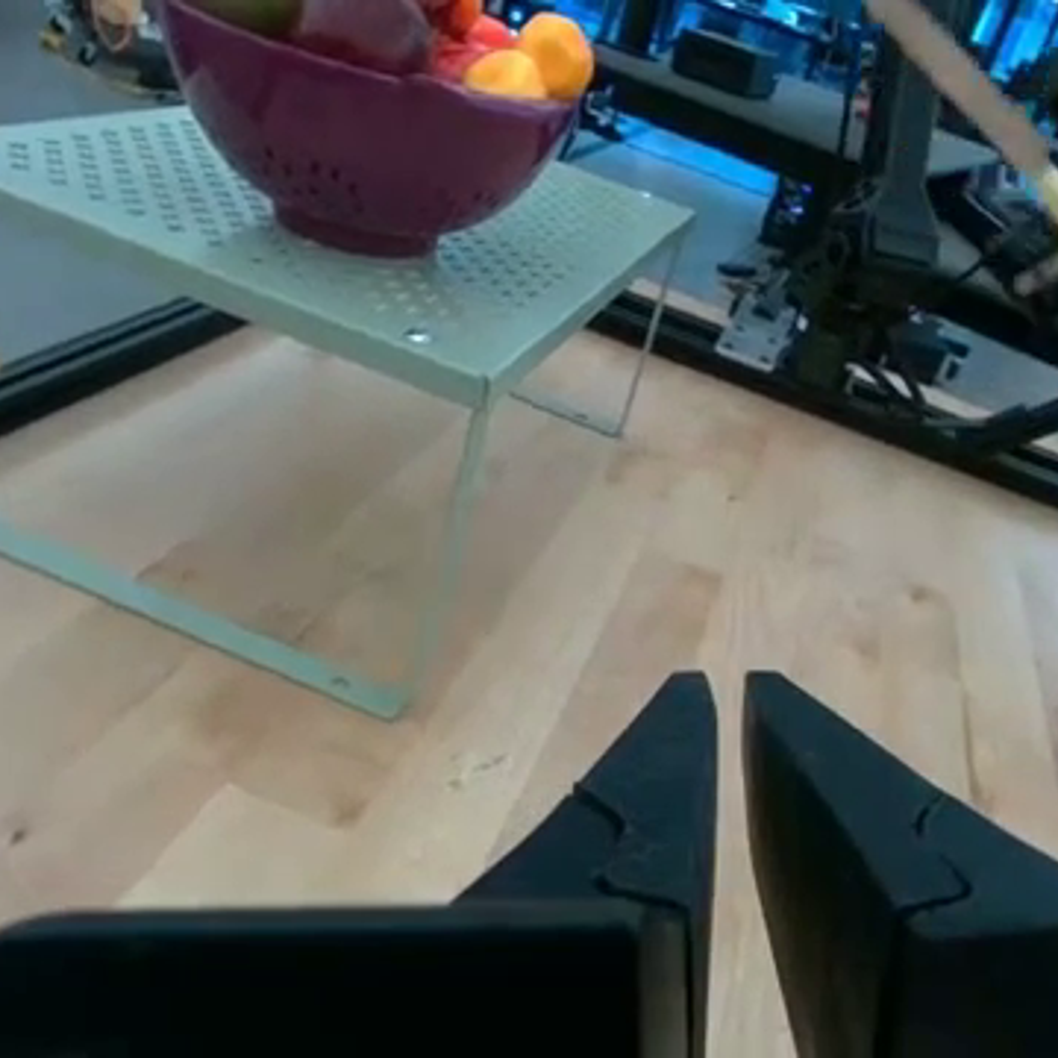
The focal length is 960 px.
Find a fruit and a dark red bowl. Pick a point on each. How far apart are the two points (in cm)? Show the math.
Fruit: at (504, 74), depth ≈ 31.9 cm
Dark red bowl: at (386, 160), depth ≈ 30.9 cm
Offset across the image ≈ 4.9 cm
Depth offset = 31.9 − 30.9 = 1.0 cm
Total distance = √(offset across the image² + depth offset²) = √(4.9² + 1.0²) = 5.0 cm
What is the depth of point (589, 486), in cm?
57.2
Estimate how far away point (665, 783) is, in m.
0.076
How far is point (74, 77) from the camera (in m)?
3.729
